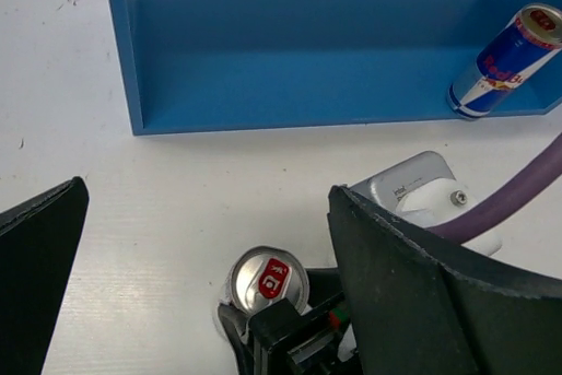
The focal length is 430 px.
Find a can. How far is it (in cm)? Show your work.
Position in the image: (539, 31)
Edge pixels: (490, 43), (526, 79)
Size in pixels = sqrt((526 - 490)^2 + (79 - 43)^2) = 51 px
Actual size ≈ 4.9 cm
Depth = focal length * actual size / size in pixels = 430 * 4.9 / 51 = 41.3 cm
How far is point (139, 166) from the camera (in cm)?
44.6
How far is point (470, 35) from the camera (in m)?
0.57
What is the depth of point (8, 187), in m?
0.42
